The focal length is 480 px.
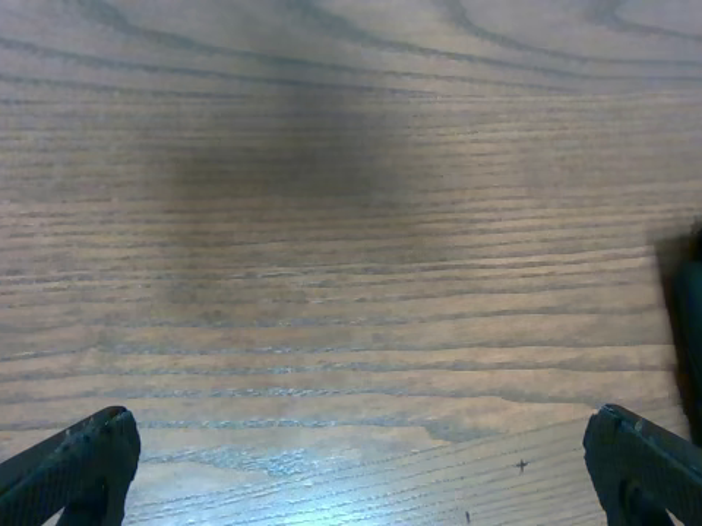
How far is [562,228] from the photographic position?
0.270 meters

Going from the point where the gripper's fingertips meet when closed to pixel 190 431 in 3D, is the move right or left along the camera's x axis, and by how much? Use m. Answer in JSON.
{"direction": "left", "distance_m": 0.075}

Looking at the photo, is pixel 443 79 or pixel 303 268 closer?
pixel 303 268

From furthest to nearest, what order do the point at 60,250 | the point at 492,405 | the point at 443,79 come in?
the point at 443,79 → the point at 492,405 → the point at 60,250

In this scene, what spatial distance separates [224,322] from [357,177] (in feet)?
0.331

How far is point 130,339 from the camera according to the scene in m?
0.221

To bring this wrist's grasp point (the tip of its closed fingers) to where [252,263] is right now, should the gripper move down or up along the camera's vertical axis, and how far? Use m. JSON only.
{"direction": "up", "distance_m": 0.033}

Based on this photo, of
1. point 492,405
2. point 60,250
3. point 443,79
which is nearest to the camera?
point 60,250

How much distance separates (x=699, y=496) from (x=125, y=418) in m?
0.097

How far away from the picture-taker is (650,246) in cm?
27.9

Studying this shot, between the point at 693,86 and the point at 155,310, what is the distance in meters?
0.358

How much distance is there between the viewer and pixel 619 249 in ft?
0.902

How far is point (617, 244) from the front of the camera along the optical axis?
0.903ft

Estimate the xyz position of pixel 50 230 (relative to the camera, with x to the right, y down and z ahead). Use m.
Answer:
(-0.139, -0.015, 0.222)

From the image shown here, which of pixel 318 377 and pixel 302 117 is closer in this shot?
pixel 318 377

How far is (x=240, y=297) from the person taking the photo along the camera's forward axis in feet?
0.763

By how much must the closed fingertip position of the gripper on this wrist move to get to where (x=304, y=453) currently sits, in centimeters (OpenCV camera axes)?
(-2.4, 5.7, 13.0)

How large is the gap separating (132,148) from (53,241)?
0.057m

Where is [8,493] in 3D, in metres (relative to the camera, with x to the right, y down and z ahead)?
(-0.045, 0.030, 0.063)

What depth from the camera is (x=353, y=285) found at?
243 mm

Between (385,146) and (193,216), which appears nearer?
(193,216)

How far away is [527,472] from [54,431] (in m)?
0.226

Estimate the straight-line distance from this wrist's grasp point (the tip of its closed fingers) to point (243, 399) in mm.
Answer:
143

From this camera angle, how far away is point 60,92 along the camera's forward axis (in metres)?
0.234

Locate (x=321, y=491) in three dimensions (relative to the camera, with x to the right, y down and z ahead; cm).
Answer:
(-1.4, 10.8, 22.4)

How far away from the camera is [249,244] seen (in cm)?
23.7

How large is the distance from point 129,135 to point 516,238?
210 millimetres
